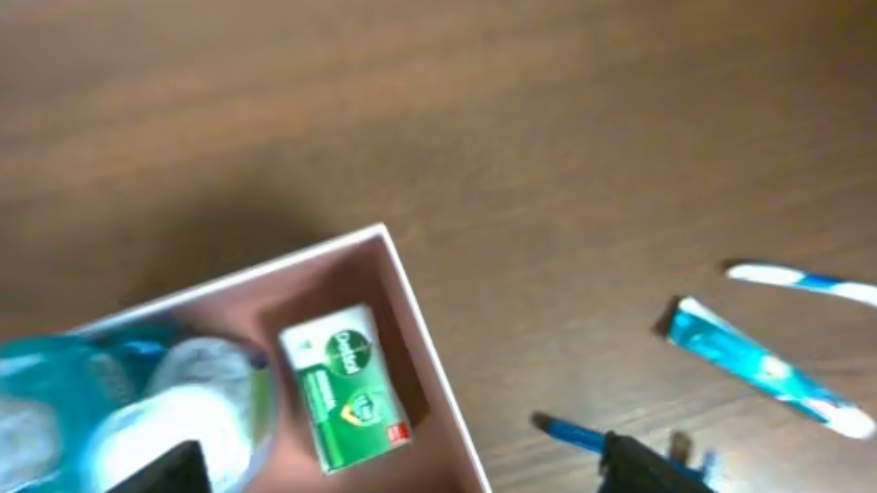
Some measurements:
Judging by the image, how wide do you think the soap box is (inches)? Just about 2.0 inches.
Please give distance of the container at pixel (427, 359) from the soap box at pixel (349, 390). Report lengths in inches. About 2.6 inches, straight-line.
Length of the soap box (inches)? About 3.5 inches, I think.
